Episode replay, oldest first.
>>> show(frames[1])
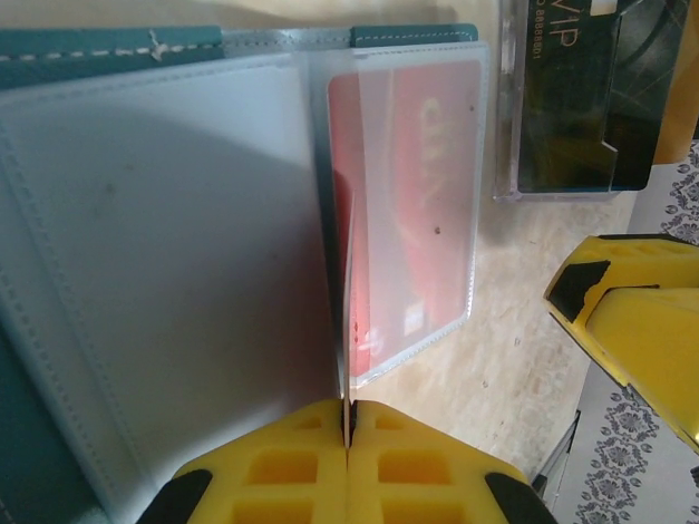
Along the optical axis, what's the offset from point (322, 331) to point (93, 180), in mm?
-43
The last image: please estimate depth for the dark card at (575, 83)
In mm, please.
177
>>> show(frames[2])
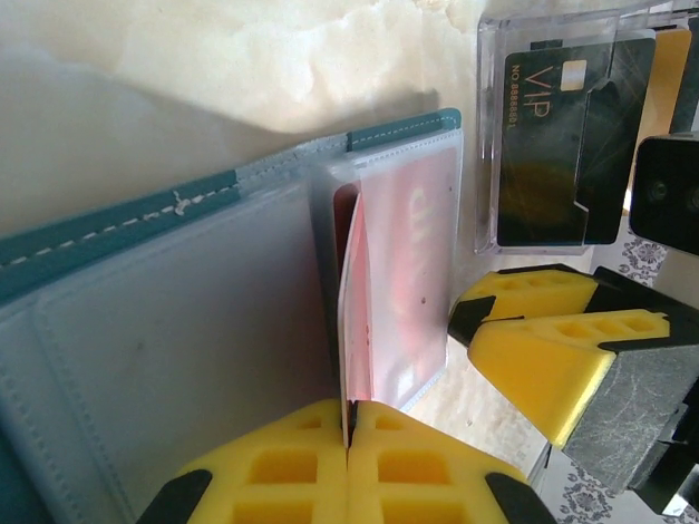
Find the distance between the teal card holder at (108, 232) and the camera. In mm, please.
65
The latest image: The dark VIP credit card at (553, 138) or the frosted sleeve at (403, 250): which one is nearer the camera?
frosted sleeve
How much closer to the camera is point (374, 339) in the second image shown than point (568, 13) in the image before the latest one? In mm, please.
41
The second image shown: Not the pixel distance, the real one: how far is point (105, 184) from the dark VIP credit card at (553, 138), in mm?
176
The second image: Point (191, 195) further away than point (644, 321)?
Nope.
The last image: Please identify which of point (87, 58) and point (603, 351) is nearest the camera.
point (87, 58)
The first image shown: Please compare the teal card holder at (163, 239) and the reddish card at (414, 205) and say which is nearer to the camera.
teal card holder
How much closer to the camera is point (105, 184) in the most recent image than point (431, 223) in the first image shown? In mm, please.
64
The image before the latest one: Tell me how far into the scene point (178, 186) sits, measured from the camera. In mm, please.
74
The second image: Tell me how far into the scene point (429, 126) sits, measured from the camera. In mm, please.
140
